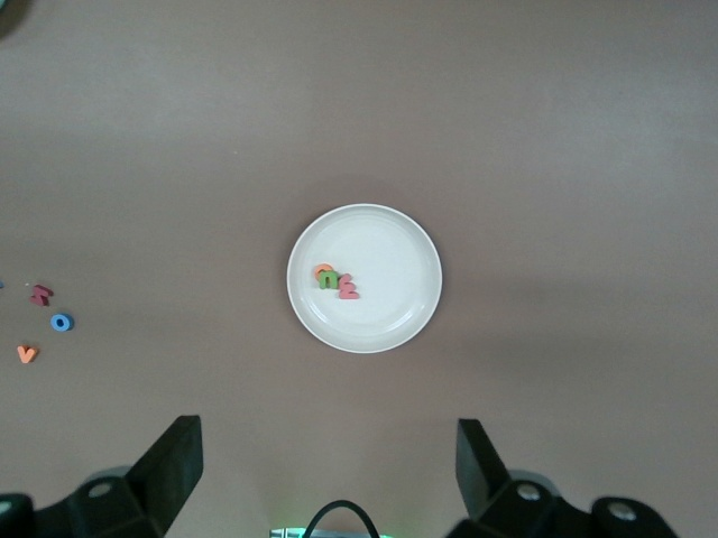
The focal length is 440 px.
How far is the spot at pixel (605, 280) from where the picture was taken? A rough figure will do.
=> 0.58 m
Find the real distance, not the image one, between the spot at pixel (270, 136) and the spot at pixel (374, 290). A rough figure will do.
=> 0.24 m
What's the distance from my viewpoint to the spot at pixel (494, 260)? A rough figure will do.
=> 0.58 m
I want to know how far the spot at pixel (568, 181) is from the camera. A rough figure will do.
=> 0.55 m
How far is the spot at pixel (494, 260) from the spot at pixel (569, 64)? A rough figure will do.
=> 0.25 m
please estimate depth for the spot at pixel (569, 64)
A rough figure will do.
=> 0.52 m
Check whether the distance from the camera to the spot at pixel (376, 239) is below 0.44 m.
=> no
